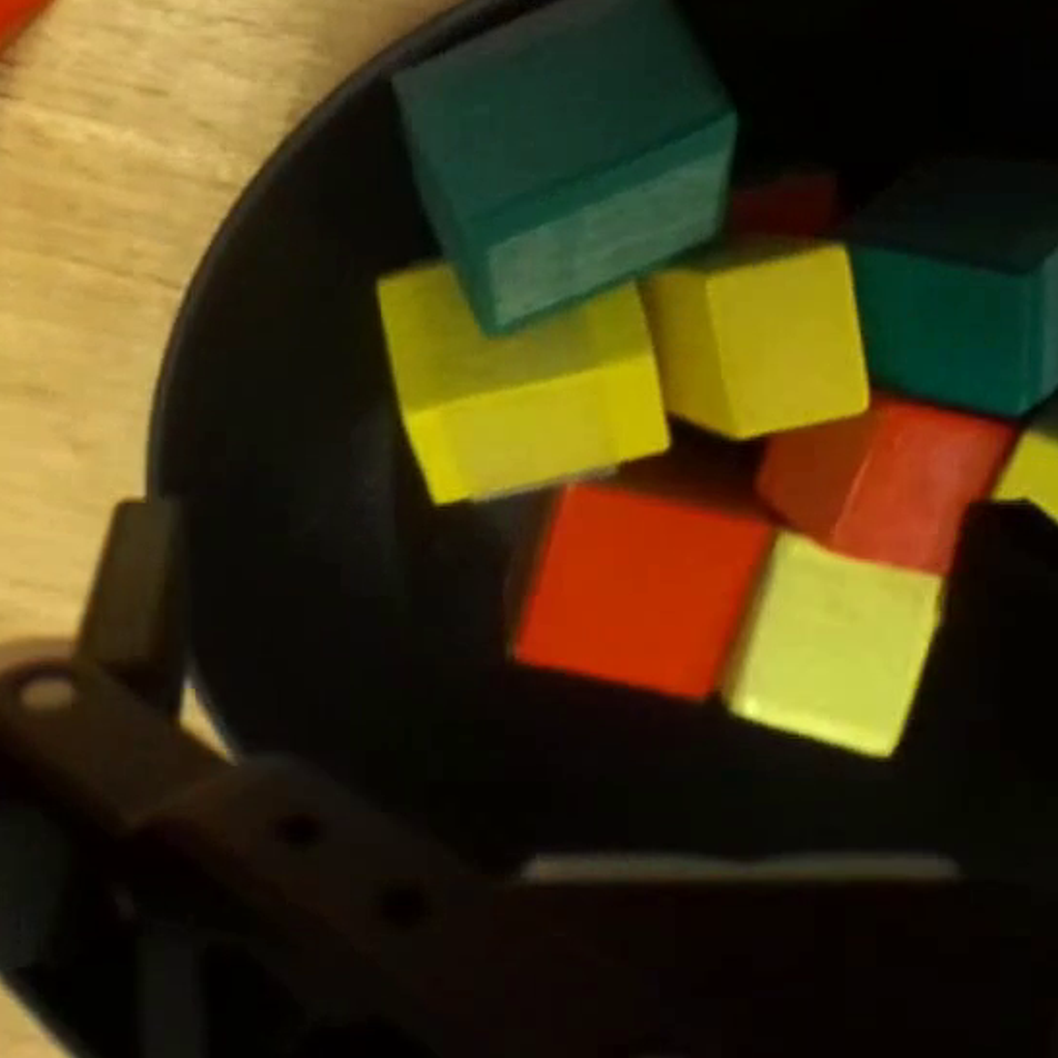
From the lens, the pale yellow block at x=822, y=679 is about 0.238 meters away.
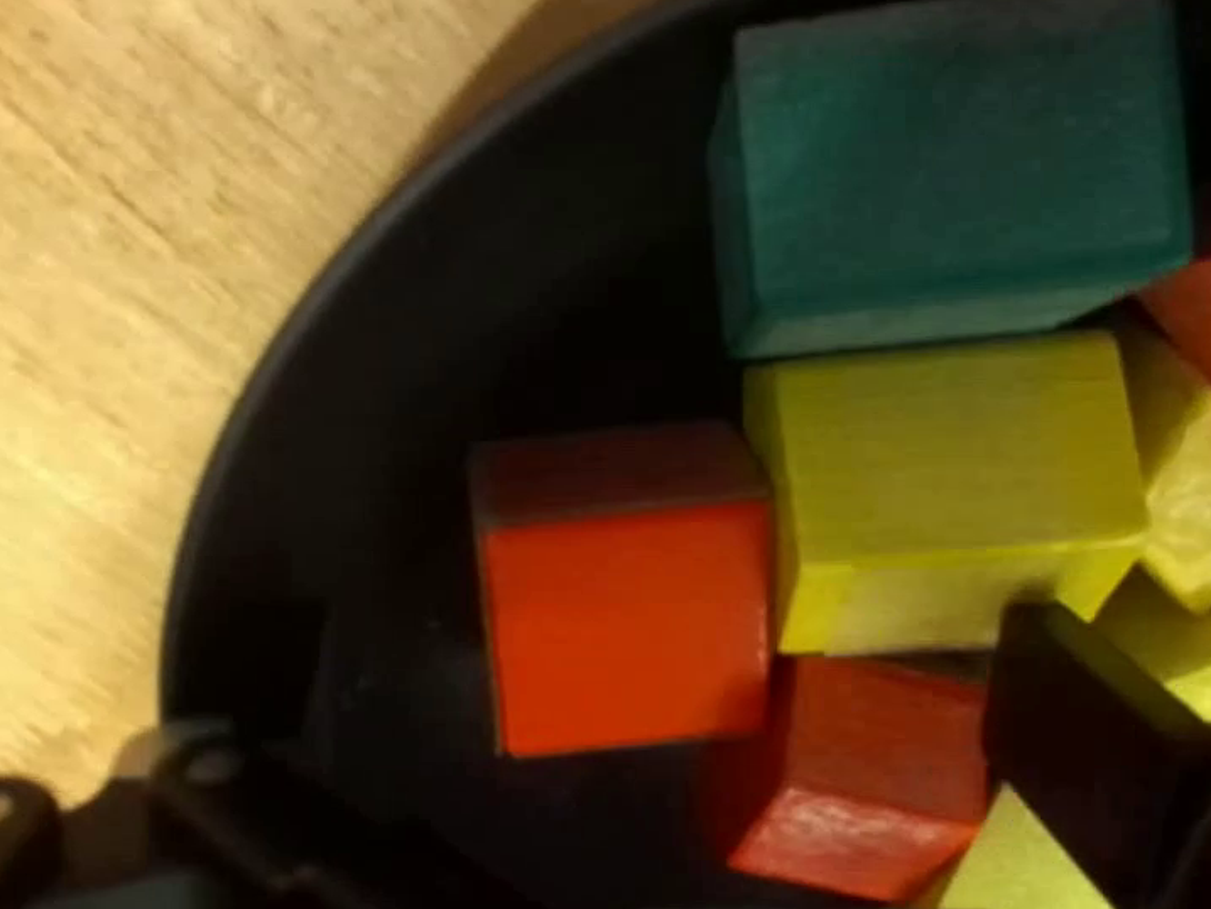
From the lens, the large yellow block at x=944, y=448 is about 0.142 meters away.
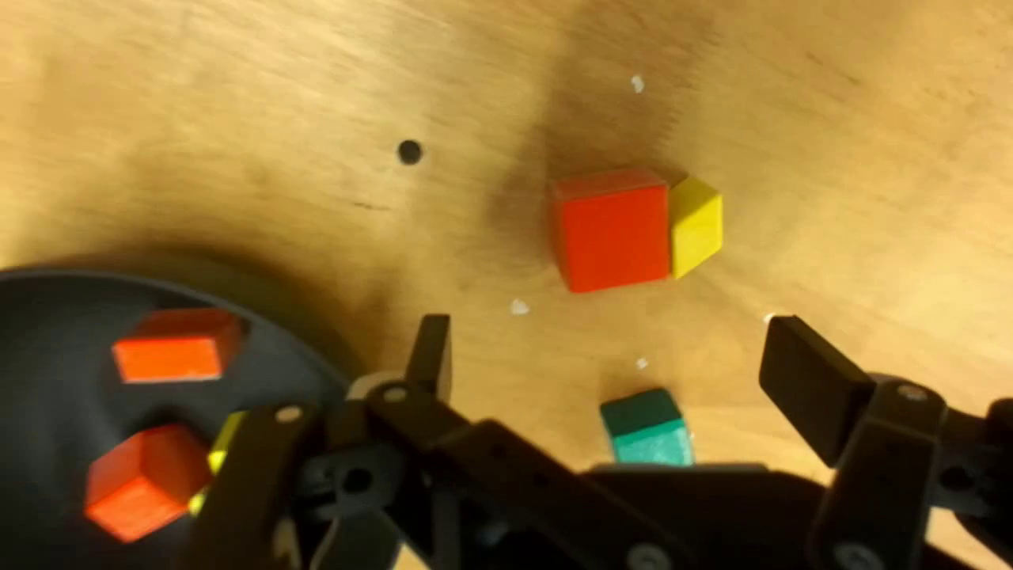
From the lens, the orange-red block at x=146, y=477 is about 0.218 meters away.
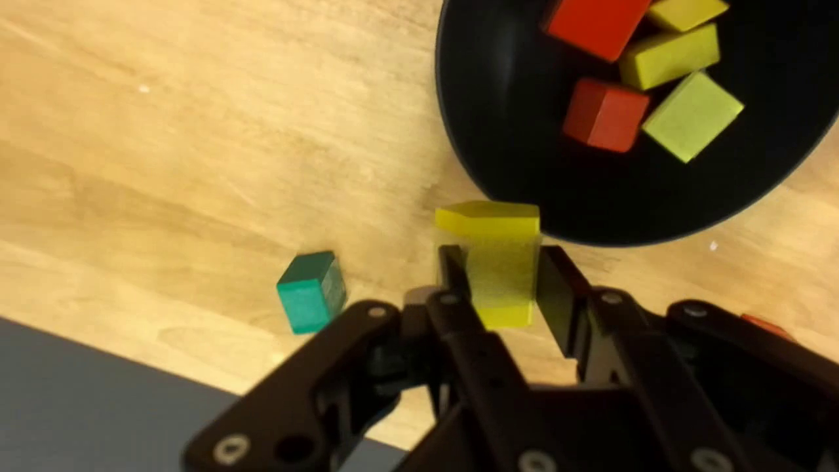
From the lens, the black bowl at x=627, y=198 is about 0.248 meters away.
